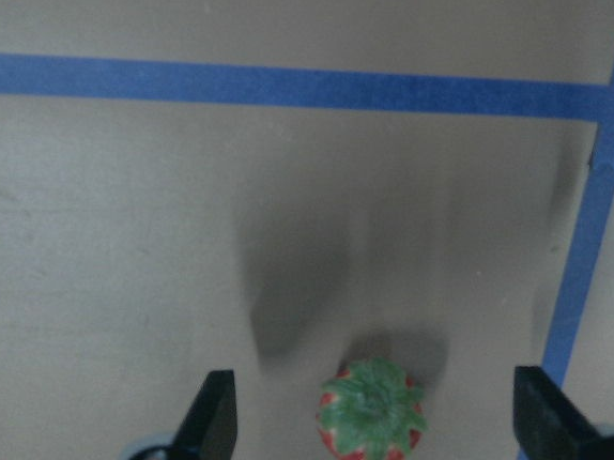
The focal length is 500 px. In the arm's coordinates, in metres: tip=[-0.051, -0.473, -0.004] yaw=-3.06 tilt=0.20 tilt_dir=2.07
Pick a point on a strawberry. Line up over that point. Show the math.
Strawberry: at (369, 417)
Where the gripper would land: (372, 383)
Error right in the image ≈ -0.004 m
Error up in the image ≈ 0.002 m
Image right, in the arm's axes = (cos(yaw), sin(yaw)) = (cos(-3.06), sin(-3.06)) = (-0.997, -0.082)
Image up, in the arm's axes = (-sin(yaw), cos(yaw)) = (0.082, -0.997)
Move = error right × image right + error up × image up = -0.004 × (-0.997, -0.082) + 0.002 × (0.082, -0.997) = (0.004, -0.002) m
Target = tip + move = (-0.051, -0.473) + (0.004, -0.002) = (-0.047, -0.475) m
Length of the move = √(0.004² + (-0.002)²) = 0.004 m
Lined up already (within 0.02 m)? 0.004 < 0.02, so yes
